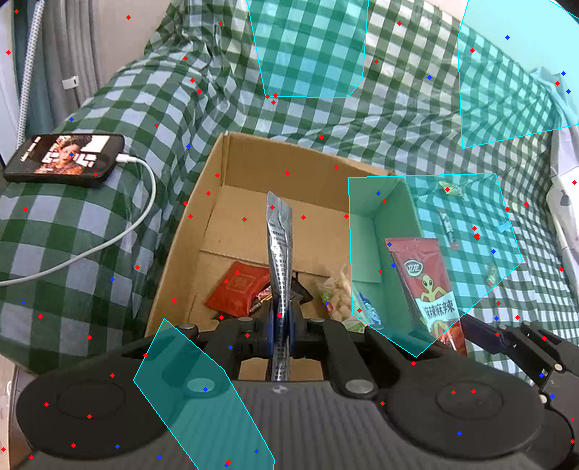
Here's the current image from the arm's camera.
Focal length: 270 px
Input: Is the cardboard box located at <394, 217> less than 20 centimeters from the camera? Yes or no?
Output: No.
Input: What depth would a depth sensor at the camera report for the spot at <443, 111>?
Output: 52.9 centimeters.
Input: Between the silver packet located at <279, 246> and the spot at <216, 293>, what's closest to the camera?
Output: The silver packet located at <279, 246>.
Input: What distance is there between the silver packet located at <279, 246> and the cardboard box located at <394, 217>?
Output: 29.3 centimeters.
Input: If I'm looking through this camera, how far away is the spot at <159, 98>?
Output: 34.5 centimeters.
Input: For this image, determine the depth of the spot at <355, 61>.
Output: 50.2 centimeters.
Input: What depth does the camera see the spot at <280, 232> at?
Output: 14.8 centimeters.
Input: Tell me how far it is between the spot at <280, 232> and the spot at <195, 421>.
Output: 11.2 centimeters.
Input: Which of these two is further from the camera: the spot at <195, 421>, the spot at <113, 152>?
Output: The spot at <113, 152>.
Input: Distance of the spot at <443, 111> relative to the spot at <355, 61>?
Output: 25.3 centimeters.
